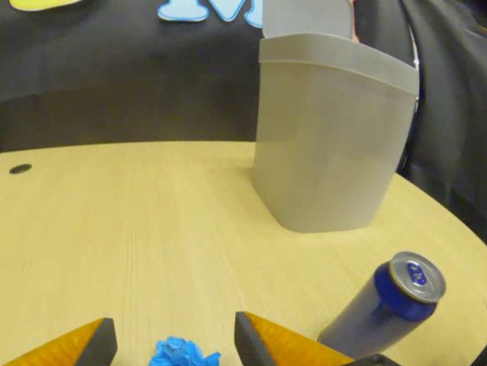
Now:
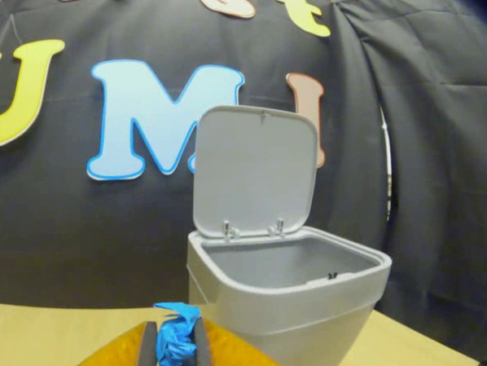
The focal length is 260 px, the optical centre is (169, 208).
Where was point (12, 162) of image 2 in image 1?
[80, 17]
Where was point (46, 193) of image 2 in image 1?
[115, 38]
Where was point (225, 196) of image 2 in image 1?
[286, 27]
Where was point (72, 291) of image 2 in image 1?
[132, 127]
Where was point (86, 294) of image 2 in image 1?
[146, 130]
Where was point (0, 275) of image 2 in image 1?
[60, 117]
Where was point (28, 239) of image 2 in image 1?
[94, 78]
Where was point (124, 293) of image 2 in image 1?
[181, 128]
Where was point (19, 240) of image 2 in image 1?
[86, 80]
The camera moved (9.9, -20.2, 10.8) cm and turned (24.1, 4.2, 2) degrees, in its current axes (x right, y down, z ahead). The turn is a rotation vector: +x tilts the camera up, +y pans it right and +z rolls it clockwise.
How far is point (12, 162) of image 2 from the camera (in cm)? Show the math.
In image 1: (80, 17)
Lens distortion: too large to triangulate
Estimated depth ~ 55.6 cm
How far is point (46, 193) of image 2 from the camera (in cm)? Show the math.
In image 1: (115, 38)
Lens distortion: too large to triangulate
Estimated depth ~ 58.4 cm
